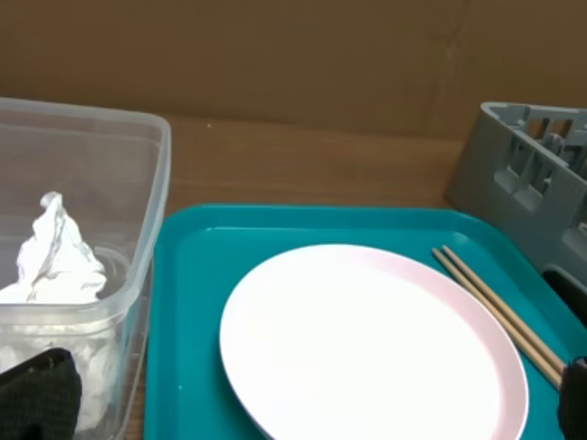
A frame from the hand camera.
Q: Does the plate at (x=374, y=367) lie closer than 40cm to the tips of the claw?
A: Yes.
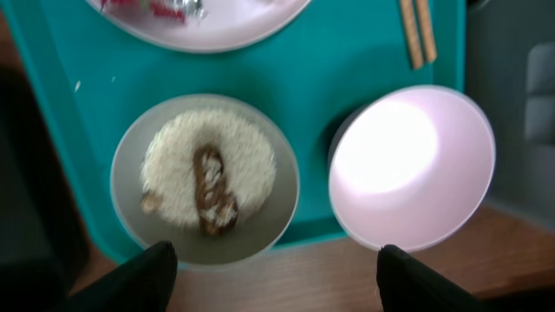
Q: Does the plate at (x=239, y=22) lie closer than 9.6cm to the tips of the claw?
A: No.
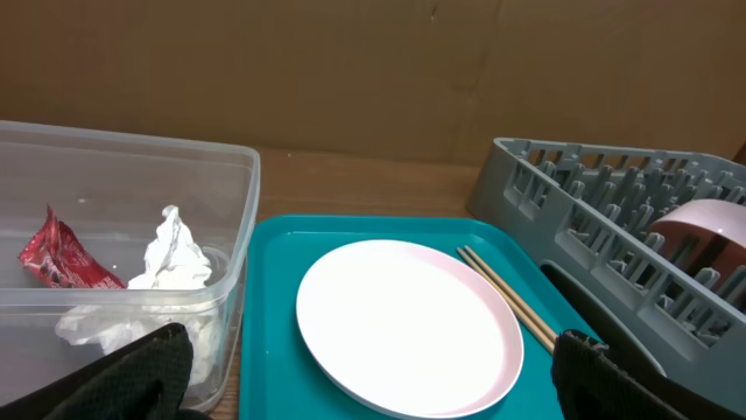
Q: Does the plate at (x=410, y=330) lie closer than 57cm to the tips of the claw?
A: Yes.
